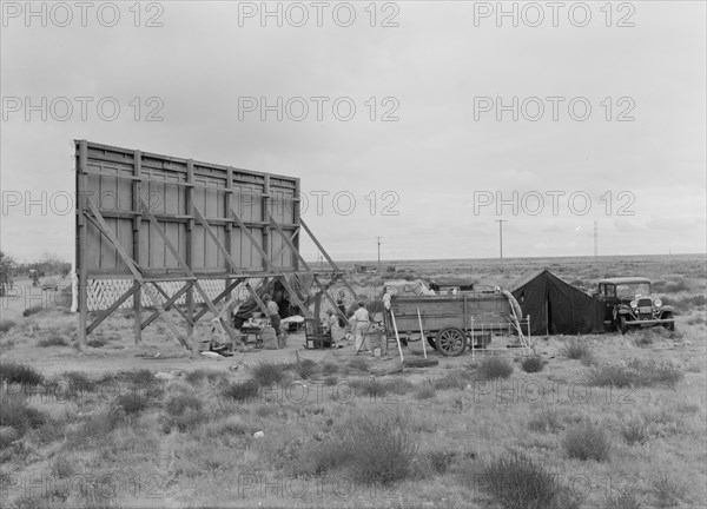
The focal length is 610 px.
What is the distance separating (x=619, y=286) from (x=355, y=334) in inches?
431

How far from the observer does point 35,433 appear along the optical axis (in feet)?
29.8

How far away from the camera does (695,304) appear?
30.2 metres

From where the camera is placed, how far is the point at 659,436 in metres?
8.98

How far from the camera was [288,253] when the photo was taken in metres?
25.1

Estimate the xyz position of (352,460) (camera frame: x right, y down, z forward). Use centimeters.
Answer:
(-1, 258, 763)

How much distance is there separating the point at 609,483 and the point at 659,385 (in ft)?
19.2

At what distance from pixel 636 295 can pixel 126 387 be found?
1792cm

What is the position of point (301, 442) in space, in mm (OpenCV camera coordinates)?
(-741, 2656, 8586)

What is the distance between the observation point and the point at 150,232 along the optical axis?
18828 millimetres

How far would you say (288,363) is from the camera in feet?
50.4

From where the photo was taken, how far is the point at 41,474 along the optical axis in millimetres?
7570

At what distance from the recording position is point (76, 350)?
18516mm

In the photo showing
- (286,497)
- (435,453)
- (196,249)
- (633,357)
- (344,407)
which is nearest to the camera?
(286,497)

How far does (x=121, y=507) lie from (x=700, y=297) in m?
33.0

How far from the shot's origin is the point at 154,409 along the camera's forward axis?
10.6 metres

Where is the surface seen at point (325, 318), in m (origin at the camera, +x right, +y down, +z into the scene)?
(-1.16, 2.70, 25.53)

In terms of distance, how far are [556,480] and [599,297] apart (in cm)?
1685

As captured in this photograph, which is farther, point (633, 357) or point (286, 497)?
point (633, 357)

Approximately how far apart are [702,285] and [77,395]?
43.5 meters

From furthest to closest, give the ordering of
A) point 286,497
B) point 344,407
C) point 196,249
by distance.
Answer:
point 196,249 > point 344,407 > point 286,497

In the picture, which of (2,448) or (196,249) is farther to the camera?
(196,249)
